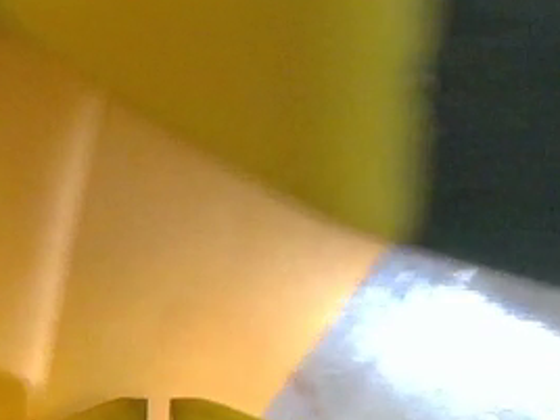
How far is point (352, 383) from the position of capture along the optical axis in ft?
0.483

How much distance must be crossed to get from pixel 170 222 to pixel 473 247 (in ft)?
0.163

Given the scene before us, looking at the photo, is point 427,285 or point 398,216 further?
point 427,285

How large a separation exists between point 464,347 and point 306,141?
0.140 metres

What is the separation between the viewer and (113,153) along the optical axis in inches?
3.42

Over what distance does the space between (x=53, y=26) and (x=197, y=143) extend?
1.5cm

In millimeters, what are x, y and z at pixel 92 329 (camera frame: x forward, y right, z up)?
(92, -21, -13)

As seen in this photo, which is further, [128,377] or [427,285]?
[427,285]

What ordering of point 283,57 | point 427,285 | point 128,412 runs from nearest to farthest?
point 283,57 → point 128,412 → point 427,285

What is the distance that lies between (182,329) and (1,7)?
0.055 metres

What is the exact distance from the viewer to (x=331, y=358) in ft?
0.456

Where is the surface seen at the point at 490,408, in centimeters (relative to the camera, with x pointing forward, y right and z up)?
(20.6, 4.8, -4.6)

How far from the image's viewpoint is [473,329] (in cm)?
18.4

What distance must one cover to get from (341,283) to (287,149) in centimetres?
8.5

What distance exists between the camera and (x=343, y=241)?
13.2cm

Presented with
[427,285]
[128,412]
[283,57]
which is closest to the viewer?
[283,57]

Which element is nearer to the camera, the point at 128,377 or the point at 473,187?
the point at 473,187

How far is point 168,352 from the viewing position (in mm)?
104

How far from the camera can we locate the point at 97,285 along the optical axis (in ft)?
0.297

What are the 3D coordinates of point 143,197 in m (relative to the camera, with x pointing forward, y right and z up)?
(0.093, -0.016, 0.001)

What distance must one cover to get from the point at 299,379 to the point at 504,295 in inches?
3.00

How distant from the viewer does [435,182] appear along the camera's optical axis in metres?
0.052

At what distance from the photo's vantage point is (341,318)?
0.138m
